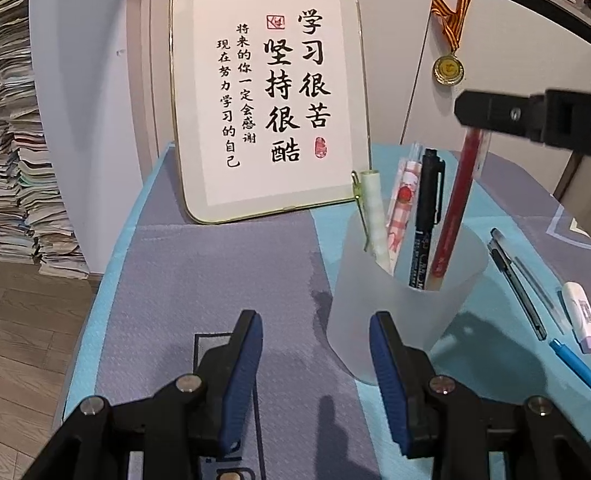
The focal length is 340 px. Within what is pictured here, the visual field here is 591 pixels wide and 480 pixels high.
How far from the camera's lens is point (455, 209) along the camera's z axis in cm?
15.3

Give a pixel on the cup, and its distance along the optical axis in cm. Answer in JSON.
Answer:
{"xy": [409, 300], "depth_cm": 14.1}

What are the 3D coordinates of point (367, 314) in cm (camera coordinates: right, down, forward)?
(3.6, 3.7, 16.2)

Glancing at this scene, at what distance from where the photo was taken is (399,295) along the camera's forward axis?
0.462 ft

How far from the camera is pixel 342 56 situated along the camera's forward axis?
0.302 m

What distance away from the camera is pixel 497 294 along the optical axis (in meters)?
0.261

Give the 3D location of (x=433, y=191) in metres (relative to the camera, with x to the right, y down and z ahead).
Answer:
(0.078, -0.028, 0.177)

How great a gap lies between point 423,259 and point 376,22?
530 mm

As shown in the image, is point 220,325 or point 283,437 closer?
point 283,437

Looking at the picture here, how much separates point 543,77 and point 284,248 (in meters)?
0.747

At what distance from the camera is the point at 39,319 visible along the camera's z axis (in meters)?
0.748

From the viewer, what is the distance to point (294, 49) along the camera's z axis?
0.284 metres

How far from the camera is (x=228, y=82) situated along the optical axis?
27.2 cm

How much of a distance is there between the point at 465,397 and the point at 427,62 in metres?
0.664

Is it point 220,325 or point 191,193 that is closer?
point 220,325

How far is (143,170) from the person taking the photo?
2.082 ft

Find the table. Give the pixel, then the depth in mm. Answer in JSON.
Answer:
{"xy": [188, 273], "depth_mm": 256}

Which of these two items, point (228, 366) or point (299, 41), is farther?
point (299, 41)

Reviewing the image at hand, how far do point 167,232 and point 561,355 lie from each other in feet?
1.192
